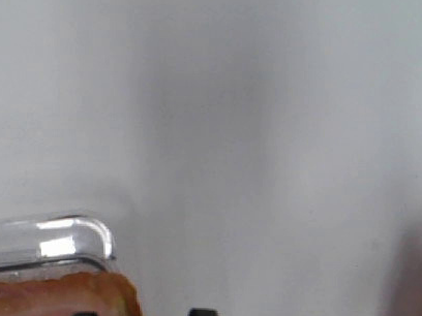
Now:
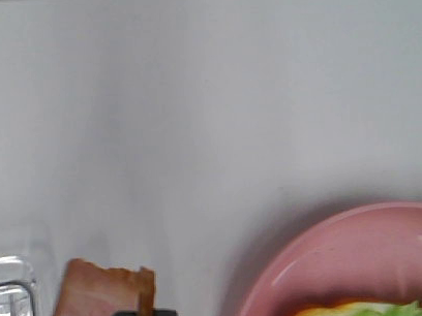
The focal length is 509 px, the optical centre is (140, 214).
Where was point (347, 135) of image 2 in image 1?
out of view
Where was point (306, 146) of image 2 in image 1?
out of view
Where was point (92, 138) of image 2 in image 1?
[204, 33]
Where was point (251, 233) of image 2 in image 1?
out of view
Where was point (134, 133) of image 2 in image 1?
[272, 27]
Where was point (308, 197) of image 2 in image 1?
out of view
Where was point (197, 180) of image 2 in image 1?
[366, 106]
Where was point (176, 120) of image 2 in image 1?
[341, 6]
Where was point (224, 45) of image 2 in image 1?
out of view
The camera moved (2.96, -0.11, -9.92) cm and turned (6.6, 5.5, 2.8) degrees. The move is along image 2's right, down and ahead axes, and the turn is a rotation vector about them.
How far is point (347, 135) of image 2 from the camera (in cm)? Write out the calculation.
Match in image 1: out of view, so can't triangulate
Estimated depth ≈ 31.2 cm
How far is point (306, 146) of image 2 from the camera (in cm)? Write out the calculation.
Match in image 1: out of view, so can't triangulate
Estimated depth ≈ 30.8 cm
